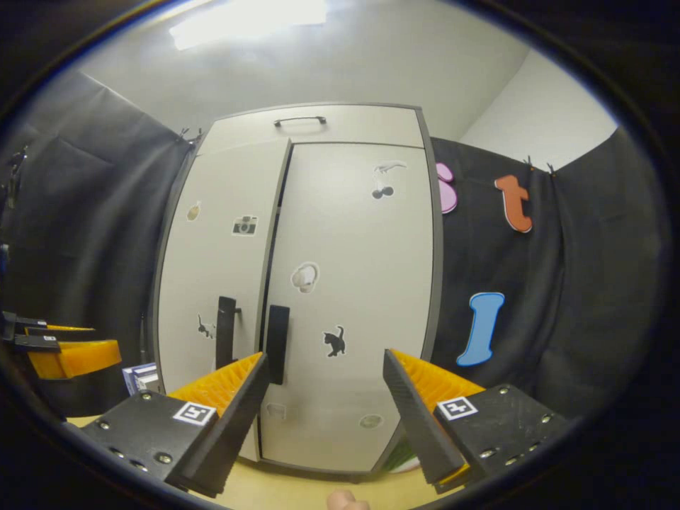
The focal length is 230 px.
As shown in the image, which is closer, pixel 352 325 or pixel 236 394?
pixel 236 394

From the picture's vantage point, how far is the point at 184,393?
7.1 cm

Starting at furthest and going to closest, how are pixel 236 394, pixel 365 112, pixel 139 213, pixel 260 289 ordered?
pixel 139 213, pixel 365 112, pixel 260 289, pixel 236 394

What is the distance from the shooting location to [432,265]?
1.109 feet

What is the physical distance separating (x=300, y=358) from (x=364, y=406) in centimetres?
14.5

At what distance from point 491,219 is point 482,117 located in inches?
61.50

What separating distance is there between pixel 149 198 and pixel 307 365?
787 mm

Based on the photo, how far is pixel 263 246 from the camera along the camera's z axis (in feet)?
1.095

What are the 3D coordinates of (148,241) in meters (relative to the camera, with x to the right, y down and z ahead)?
(-0.636, -0.055, 0.564)

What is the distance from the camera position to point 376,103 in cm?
43.7

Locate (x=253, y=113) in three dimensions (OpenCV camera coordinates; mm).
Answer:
(-208, -409, 442)

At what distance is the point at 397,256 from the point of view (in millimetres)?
345

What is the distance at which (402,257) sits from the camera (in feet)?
1.128

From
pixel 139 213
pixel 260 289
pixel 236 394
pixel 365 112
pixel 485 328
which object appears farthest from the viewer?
pixel 485 328

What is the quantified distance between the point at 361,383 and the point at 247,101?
209.8cm

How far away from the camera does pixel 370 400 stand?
298mm

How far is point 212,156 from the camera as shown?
0.398m

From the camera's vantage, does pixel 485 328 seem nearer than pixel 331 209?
No

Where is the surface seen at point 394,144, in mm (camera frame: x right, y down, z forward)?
(113, -249, 396)

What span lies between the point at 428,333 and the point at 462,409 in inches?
11.07

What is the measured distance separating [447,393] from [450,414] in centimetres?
2.4

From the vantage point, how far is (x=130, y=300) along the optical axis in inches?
19.47

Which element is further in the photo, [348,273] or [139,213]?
[139,213]
